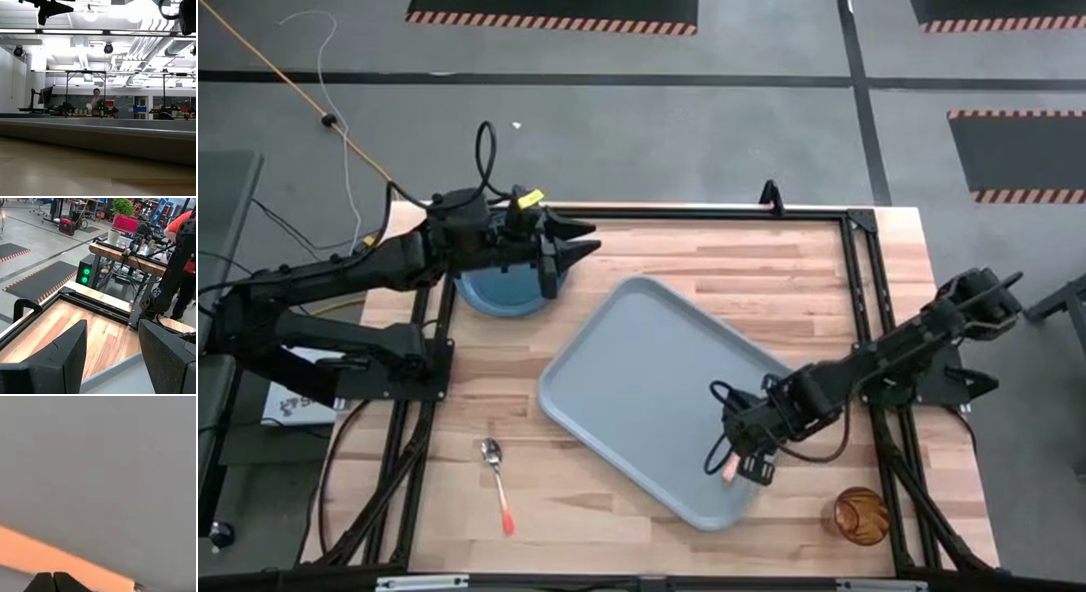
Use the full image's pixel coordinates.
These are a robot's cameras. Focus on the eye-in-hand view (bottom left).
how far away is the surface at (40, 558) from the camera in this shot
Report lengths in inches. 6.8
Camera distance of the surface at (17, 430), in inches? 6.9
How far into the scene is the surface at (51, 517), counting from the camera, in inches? 7.1
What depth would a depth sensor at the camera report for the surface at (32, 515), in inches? 7.0
